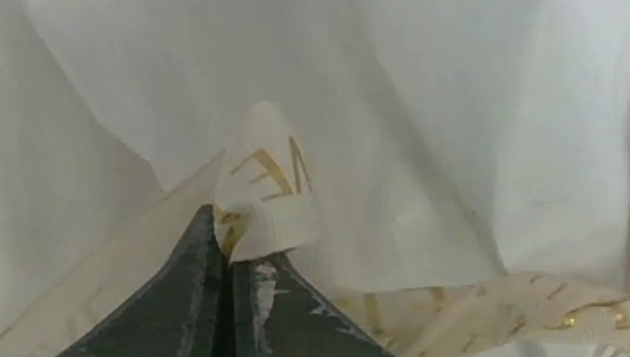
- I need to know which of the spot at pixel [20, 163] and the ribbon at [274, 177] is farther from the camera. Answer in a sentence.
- The spot at pixel [20, 163] is farther.
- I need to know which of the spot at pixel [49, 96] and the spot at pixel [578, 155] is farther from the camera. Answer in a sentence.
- The spot at pixel [49, 96] is farther.
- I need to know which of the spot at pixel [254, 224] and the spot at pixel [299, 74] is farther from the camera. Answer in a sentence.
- The spot at pixel [299, 74] is farther.
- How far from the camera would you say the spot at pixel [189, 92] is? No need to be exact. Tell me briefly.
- Close to 199 mm.
